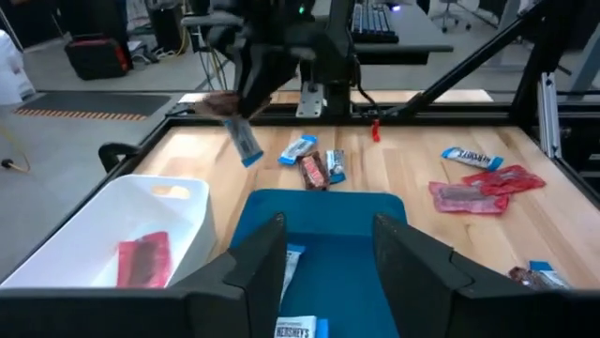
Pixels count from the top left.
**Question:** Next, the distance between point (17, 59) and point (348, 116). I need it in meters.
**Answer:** 4.098 m

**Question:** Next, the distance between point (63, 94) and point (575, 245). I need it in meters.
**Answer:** 4.217 m

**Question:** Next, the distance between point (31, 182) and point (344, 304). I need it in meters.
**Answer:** 2.538 m

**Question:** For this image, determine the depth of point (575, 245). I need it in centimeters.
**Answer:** 36.6 cm

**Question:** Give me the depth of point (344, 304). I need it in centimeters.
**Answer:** 32.3 cm

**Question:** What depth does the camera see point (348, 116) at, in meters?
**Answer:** 0.627 m

